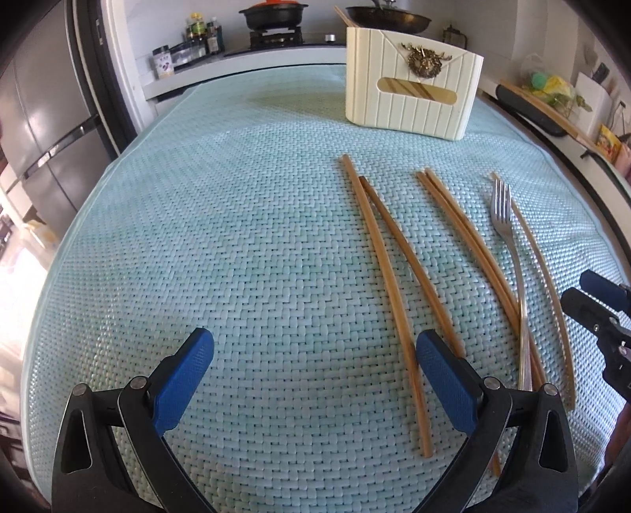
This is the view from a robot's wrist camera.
**Question:** Camera-to-point x=353, y=299 range?
[a] 0.266 m
[b] 0.065 m
[c] 0.132 m
**Answer:** c

**Question:** How far do you reckon point x=310, y=129 is from point x=330, y=422?
[a] 0.272 m
[b] 0.073 m
[c] 0.141 m
[d] 0.524 m
**Answer:** a

**Question:** For this image, is the camera closer to point x=216, y=80 or not, when compared with point x=205, y=245?
[a] Yes
[b] No
**Answer:** b

**Question:** farther from camera: point x=465, y=89 or point x=330, y=422?
[a] point x=465, y=89
[b] point x=330, y=422
**Answer:** a

**Question:** Please verify whether the lens is less than 0.076 m from point x=149, y=245.
[a] Yes
[b] No
**Answer:** b

**Question:** how far apart point x=205, y=245 and point x=353, y=299
[a] 0.640 m
[b] 0.351 m
[c] 0.193 m
[d] 0.106 m
**Answer:** d

